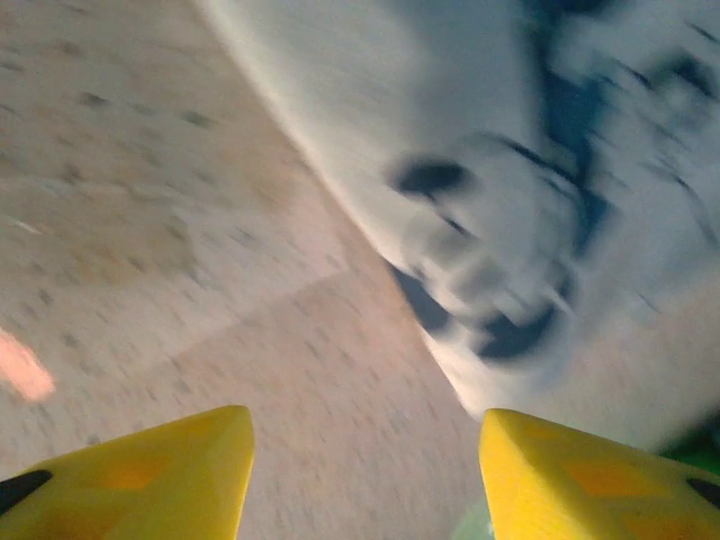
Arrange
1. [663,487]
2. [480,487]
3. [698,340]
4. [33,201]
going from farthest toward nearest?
[698,340]
[480,487]
[33,201]
[663,487]

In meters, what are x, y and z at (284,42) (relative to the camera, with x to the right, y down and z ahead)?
(-0.013, -0.039, 0.074)

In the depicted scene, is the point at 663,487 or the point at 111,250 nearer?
the point at 663,487

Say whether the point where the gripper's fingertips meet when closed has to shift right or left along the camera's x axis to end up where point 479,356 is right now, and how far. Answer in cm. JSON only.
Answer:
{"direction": "right", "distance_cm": 3.4}

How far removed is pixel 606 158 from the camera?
11.1cm

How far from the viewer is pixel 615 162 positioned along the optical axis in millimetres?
114

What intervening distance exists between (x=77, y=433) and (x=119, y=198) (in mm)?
71

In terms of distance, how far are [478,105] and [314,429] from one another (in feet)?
0.430

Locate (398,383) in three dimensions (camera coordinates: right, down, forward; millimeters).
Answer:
(16, 46, 176)

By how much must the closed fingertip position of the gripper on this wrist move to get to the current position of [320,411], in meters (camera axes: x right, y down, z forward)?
(-0.016, 0.019, 0.070)

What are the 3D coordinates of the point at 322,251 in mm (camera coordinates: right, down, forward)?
(-11, -5, 126)

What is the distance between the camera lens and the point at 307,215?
0.384 ft

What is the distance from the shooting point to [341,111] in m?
0.081

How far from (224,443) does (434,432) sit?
15.6cm

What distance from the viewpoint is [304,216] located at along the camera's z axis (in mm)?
117

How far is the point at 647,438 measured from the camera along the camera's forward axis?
40.9 cm

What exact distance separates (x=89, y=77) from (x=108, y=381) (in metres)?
0.076

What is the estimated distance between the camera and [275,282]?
4.87 inches

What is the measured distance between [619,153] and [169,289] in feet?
0.397

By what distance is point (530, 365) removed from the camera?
0.134 meters

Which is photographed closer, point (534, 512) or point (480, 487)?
point (534, 512)

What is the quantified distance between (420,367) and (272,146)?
0.364ft

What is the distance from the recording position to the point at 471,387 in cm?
14.4

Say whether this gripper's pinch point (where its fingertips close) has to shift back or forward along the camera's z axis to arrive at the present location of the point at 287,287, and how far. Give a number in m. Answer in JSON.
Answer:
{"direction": "forward", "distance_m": 0.033}

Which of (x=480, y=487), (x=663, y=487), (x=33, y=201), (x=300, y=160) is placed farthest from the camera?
(x=480, y=487)

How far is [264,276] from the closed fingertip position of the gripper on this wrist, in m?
0.051
